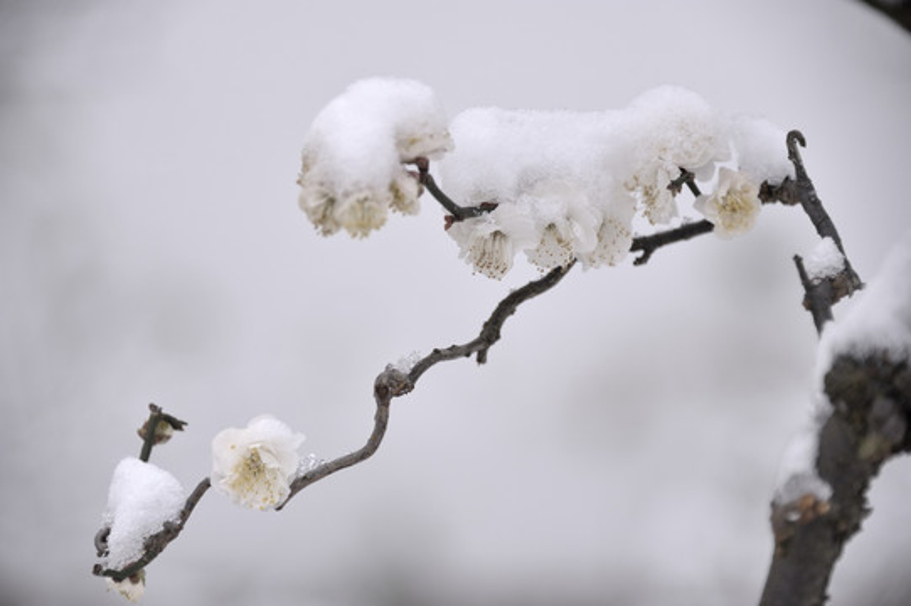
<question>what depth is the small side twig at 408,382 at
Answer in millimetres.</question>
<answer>~353 millimetres.</answer>
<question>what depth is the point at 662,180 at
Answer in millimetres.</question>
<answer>~345 millimetres.</answer>
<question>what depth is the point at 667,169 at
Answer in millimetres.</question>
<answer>~343 millimetres.</answer>
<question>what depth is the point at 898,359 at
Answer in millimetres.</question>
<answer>~274 millimetres.</answer>
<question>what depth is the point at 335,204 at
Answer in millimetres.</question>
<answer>~304 millimetres.</answer>
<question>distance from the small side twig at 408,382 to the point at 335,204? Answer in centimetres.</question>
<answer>~7.1 centimetres.</answer>
